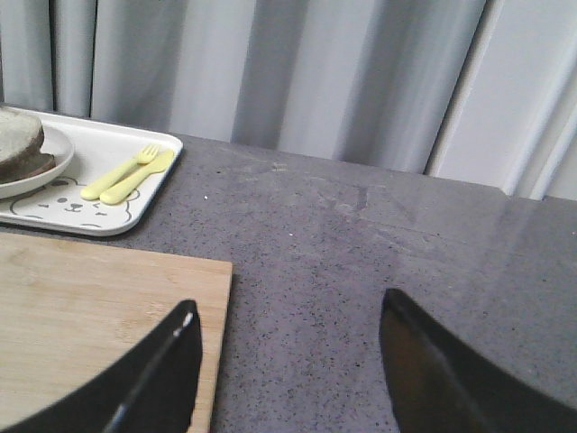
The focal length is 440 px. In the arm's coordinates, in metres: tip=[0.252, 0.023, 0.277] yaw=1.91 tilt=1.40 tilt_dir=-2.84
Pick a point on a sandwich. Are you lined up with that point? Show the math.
Sandwich: at (19, 150)
Where the gripper would land if lowered vertically: below the picture
Error right in the picture ≈ -0.254 m
Error up in the picture ≈ 0.333 m
Picture right, in the arm's axes = (cos(yaw), sin(yaw)) = (cos(1.91), sin(1.91)) = (-0.333, 0.943)
Picture up, in the arm's axes = (-sin(yaw), cos(yaw)) = (-0.943, -0.333)
Move = error right * picture right + error up * picture up = -0.254 * (-0.333, 0.943) + 0.333 * (-0.943, -0.333) = (-0.229, -0.350) m
New position = tip + move = (0.252, 0.023) + (-0.229, -0.350) = (0.023, -0.327) m
Length of the move = sqrt((-0.229)^2 + (-0.350)^2) = 0.418 m
Lined up (within 0.02 m)? 0.418 >= 0.02, so no
